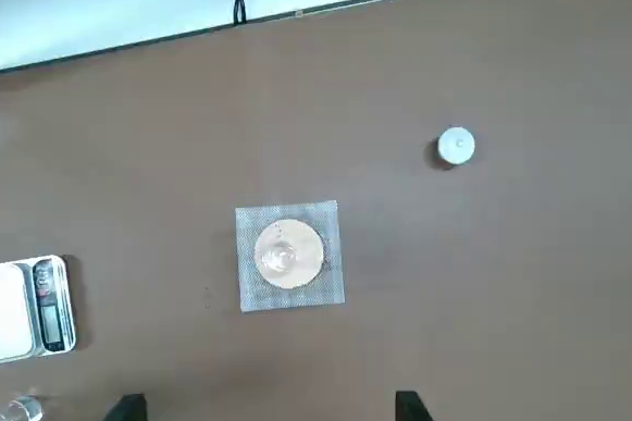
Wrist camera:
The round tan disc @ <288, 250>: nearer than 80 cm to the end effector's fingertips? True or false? true
